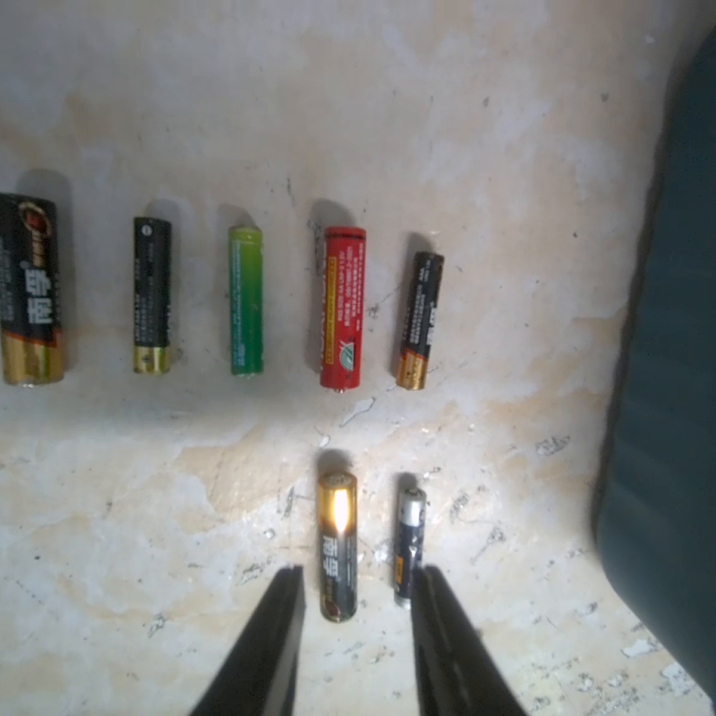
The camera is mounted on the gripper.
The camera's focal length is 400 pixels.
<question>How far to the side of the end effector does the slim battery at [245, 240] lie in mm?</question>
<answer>36 millimetres to the left</answer>
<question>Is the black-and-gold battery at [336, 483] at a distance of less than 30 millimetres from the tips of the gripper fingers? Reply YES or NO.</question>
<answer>NO</answer>
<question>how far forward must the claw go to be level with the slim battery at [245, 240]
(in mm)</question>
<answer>about 59 millimetres</answer>
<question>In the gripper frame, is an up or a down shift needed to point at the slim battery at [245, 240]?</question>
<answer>up</answer>
